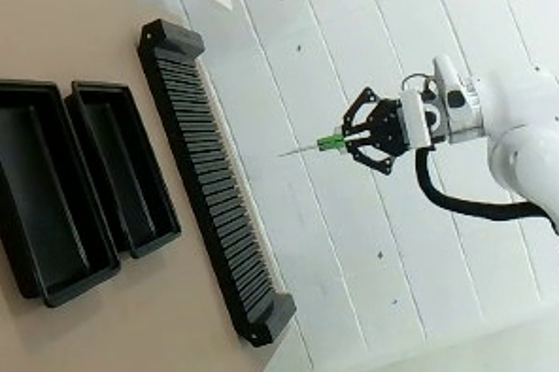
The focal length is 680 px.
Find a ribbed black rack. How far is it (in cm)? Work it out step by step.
Position in the image: (259, 310)
Edge pixels: (160, 21), (272, 340)
Size in the image = √((272 - 160)² + (340 - 21)²) = 338 px
Actual size ≈ 47.1 cm
Distance from the camera = focal length × actual size / size in the image = 680 × 47.1 / 338 = 94.8 cm
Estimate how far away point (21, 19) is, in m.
0.643
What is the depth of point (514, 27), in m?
1.810
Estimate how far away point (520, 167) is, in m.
0.834
